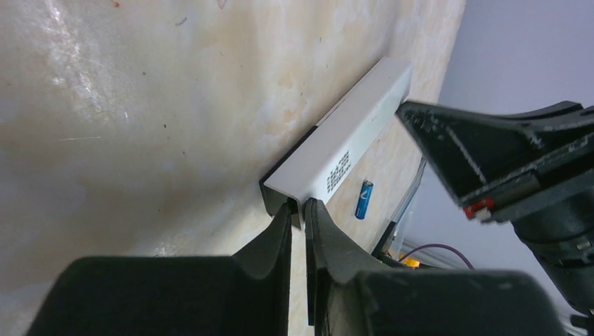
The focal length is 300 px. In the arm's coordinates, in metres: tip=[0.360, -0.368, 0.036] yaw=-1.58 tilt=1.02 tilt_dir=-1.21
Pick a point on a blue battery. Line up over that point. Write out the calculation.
Blue battery: at (368, 185)
Where the gripper would land: (267, 192)
Error right in the image ≈ 0.156 m
Error up in the image ≈ -0.088 m, ignoring height (the point only appears above the landing spot because of the viewpoint)
Image right, in the arm's axes = (cos(yaw), sin(yaw)) = (cos(-1.58), sin(-1.58)) = (-0.009, -1.000)
Image up, in the arm's axes = (-sin(yaw), cos(yaw)) = (1.000, -0.009)
Move = error right × image right + error up × image up = 0.156 × (-0.009, -1.000) + (-0.088) × (1.000, -0.009) = (-0.089, -0.155) m
Goal = tip + move = (0.360, -0.368) + (-0.089, -0.155) = (0.271, -0.523) m
Length of the move = √((-0.089)² + (-0.155)²) = 0.179 m
Lined up before moving (within 0.02 m)? 0.179 ≥ 0.02, so no
